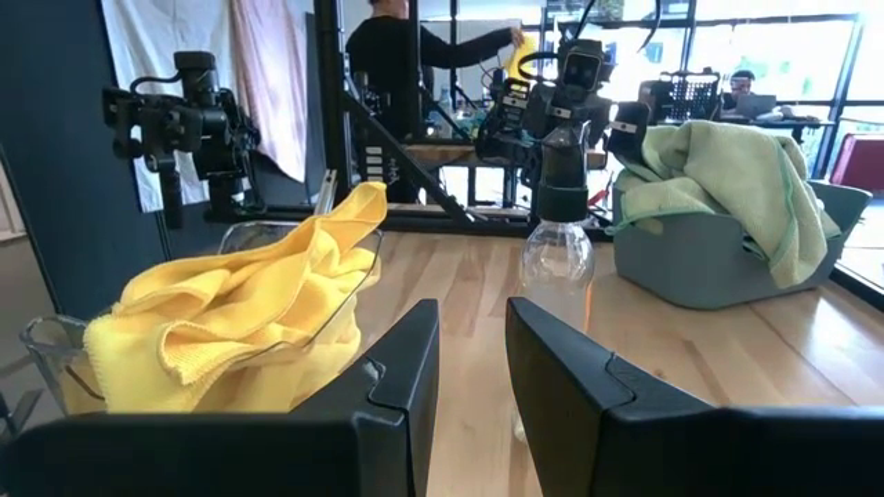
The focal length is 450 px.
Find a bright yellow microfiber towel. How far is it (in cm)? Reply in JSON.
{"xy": [207, 343], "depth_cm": 23.8}
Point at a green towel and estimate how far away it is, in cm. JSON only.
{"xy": [725, 170], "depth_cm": 47.1}
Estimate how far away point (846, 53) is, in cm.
337.7
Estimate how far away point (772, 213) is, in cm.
44.5
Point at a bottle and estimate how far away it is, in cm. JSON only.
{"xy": [557, 269], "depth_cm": 27.6}
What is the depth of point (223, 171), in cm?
84.0
